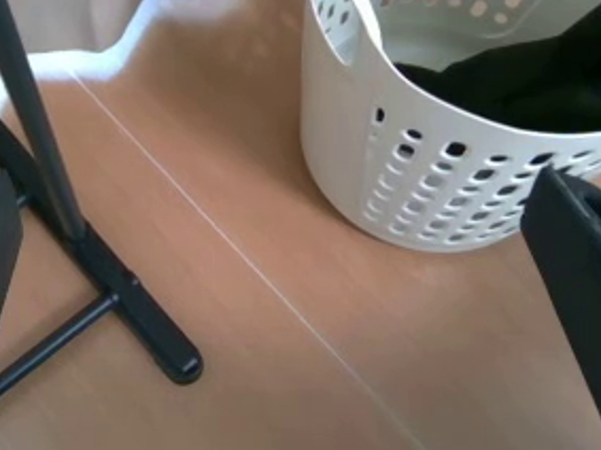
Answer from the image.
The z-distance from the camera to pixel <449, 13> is 88.5 cm.
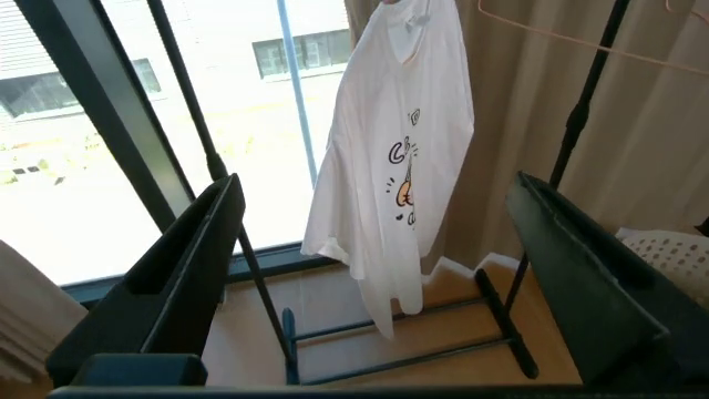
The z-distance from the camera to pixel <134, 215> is 133.0 cm.
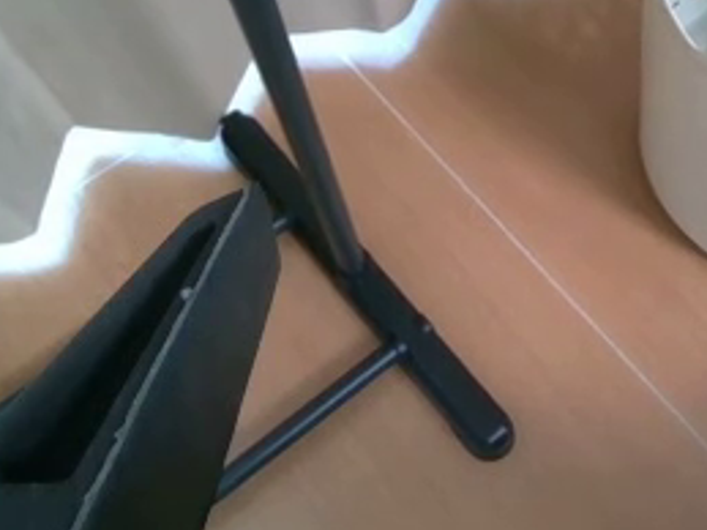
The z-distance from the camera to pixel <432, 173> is 83.5 cm.
